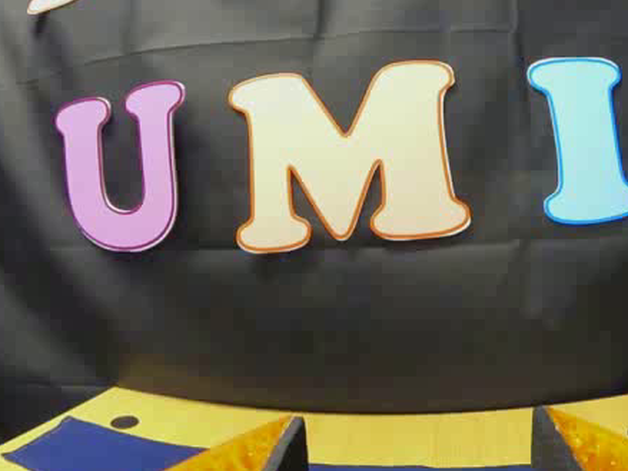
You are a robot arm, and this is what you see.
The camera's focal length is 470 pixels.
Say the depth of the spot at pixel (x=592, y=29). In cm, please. About 59.4 cm
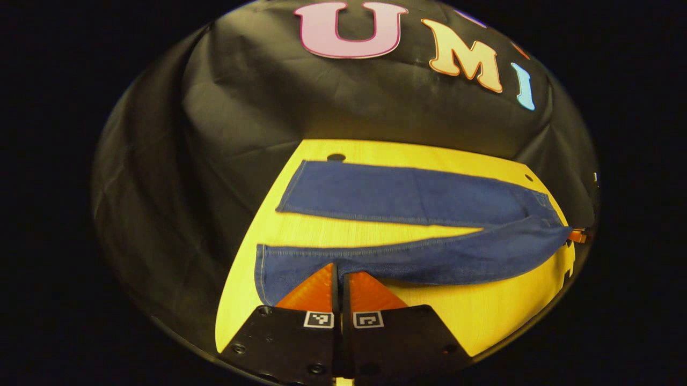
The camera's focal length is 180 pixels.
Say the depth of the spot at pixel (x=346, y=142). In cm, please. About 56.6 cm
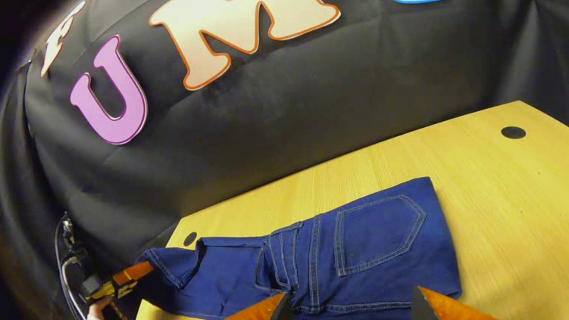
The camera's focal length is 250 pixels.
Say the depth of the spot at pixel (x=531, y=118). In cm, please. About 34.3 cm
